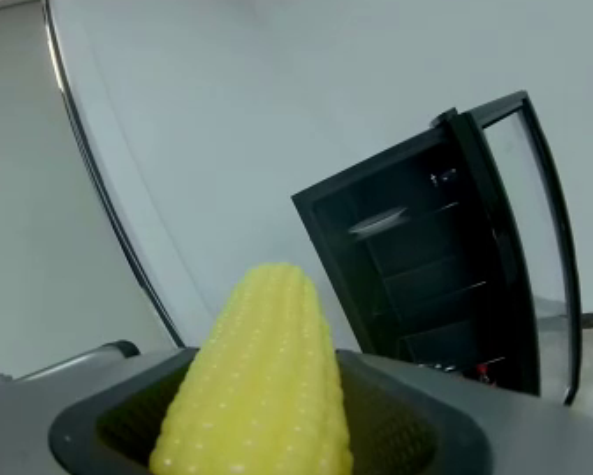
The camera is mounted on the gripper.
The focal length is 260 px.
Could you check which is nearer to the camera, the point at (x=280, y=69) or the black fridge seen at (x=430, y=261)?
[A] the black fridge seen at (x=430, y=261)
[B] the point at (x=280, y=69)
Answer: [A]
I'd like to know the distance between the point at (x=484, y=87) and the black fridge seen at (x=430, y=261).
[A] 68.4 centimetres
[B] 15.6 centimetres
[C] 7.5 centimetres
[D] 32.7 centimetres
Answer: [A]
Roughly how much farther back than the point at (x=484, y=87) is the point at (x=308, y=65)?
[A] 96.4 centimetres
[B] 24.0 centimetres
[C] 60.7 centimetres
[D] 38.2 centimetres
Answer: [D]
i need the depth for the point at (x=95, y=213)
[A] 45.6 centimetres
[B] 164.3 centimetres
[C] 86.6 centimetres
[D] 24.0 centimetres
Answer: [C]
